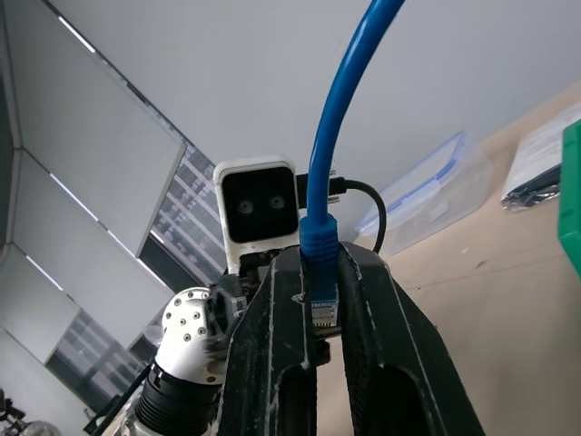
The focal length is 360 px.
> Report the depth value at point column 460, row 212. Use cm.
45.0
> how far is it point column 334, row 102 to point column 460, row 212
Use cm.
43.4
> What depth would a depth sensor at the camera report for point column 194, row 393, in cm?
24.8
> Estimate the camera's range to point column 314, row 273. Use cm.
9.0
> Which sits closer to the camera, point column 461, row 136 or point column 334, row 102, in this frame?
point column 334, row 102
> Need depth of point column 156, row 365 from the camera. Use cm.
25.4
